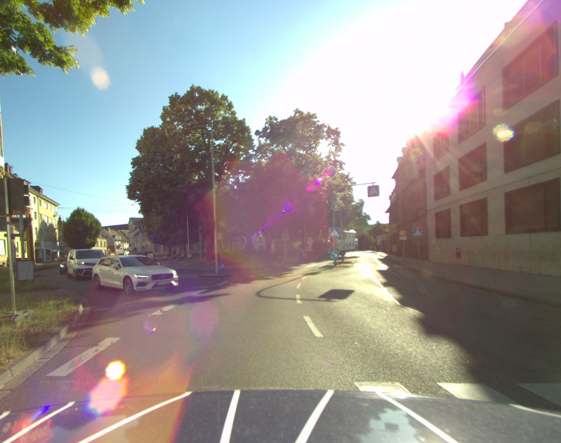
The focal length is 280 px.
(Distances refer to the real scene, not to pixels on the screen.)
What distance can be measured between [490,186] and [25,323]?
20.6 metres

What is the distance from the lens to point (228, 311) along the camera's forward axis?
7008 mm

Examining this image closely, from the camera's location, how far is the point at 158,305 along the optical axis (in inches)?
308

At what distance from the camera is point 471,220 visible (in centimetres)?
1928

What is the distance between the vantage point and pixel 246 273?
59.8ft

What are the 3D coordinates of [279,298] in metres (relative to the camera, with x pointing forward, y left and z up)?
(9.47, 0.12, -2.67)

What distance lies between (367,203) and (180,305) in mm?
54491

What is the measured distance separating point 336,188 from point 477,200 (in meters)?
15.6

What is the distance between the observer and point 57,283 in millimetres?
13476

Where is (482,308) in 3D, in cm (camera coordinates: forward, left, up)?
(843, -546, -247)

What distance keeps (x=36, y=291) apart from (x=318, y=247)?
4494 centimetres

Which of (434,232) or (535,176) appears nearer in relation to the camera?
(535,176)

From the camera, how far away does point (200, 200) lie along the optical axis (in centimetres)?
2332

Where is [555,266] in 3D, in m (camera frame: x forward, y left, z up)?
(12.66, -10.61, -1.87)

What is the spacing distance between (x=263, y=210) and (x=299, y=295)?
86.9 feet

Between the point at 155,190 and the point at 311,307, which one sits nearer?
the point at 311,307

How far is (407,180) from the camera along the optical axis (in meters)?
36.6

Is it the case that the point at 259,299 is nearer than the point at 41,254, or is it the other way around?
the point at 259,299

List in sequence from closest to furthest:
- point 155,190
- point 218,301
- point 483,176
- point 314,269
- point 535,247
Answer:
1. point 218,301
2. point 535,247
3. point 483,176
4. point 314,269
5. point 155,190

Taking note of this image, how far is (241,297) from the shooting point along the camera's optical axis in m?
9.33

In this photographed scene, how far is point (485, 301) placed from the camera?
31.3 ft

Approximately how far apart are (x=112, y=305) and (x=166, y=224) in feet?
98.8

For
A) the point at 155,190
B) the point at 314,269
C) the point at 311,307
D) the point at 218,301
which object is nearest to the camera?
the point at 311,307
